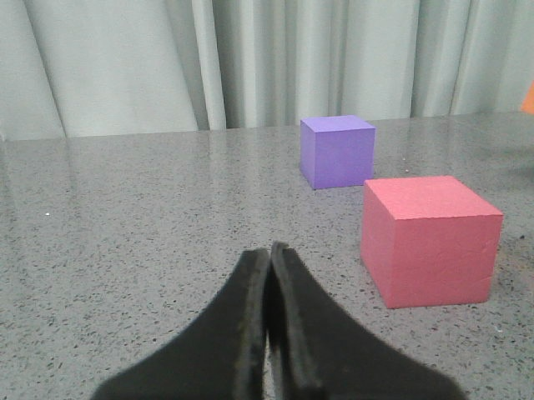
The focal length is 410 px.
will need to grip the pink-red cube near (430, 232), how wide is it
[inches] 3.4
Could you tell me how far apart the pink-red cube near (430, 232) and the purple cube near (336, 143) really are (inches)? 7.3
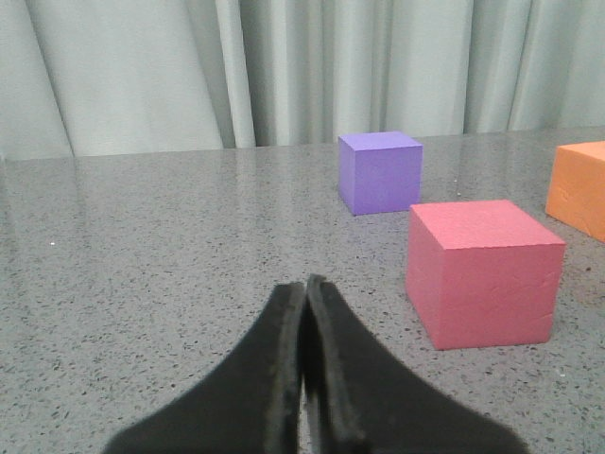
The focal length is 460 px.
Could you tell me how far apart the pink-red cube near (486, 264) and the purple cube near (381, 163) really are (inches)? 7.3
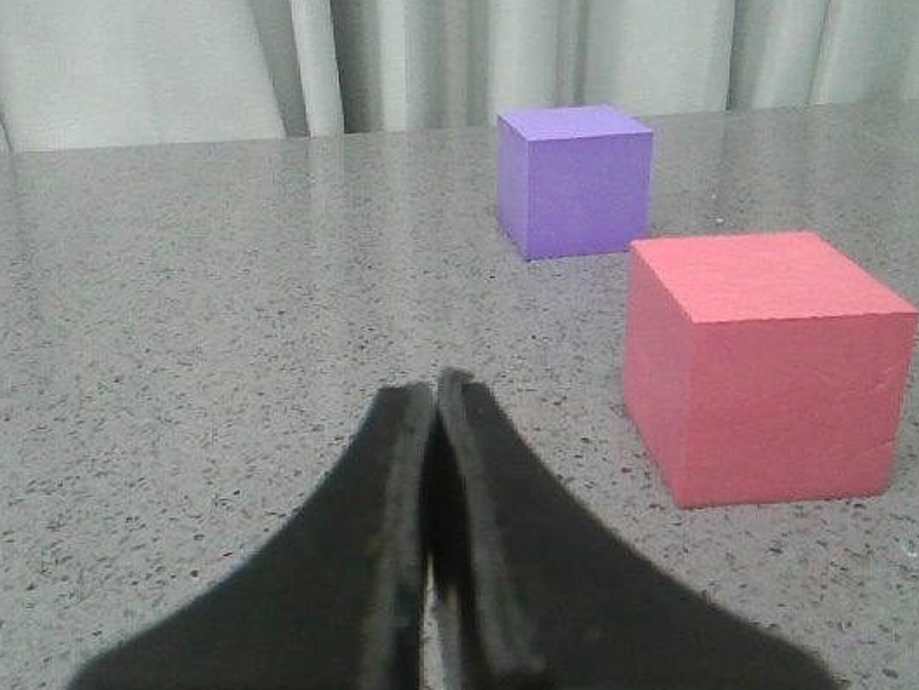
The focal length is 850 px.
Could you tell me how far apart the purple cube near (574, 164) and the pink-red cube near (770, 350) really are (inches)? 7.3
